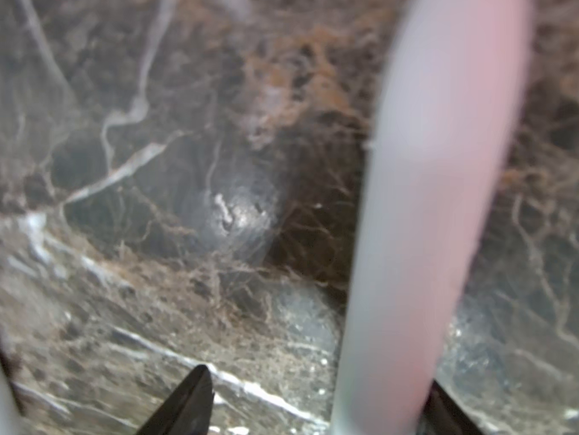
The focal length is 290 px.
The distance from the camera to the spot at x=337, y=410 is 9.3 cm.
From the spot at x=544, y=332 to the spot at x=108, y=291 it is 14.0 cm.
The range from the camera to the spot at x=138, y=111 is 8.0 cm.
